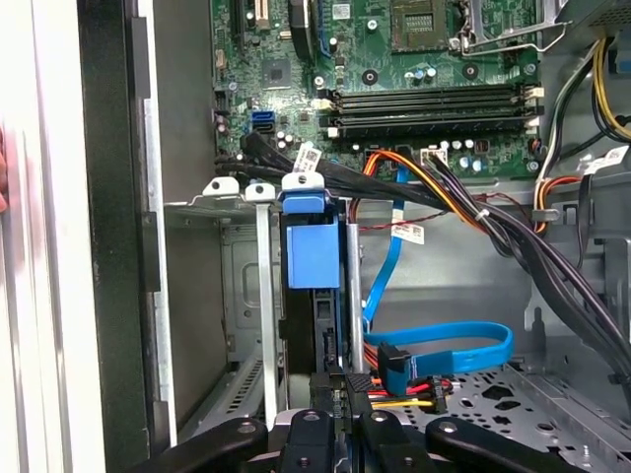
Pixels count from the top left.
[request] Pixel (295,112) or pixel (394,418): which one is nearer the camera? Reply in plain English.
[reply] pixel (394,418)
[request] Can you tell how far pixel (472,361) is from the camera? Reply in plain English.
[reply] Approximately 13.7 centimeters.
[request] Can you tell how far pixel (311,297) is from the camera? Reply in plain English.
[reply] 16.7 centimeters.
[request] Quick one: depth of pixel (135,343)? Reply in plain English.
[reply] Estimated at 15.0 centimeters.
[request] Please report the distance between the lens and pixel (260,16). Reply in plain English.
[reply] Close to 28.6 centimeters.
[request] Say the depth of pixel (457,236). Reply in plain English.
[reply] It's 31.5 centimeters away.
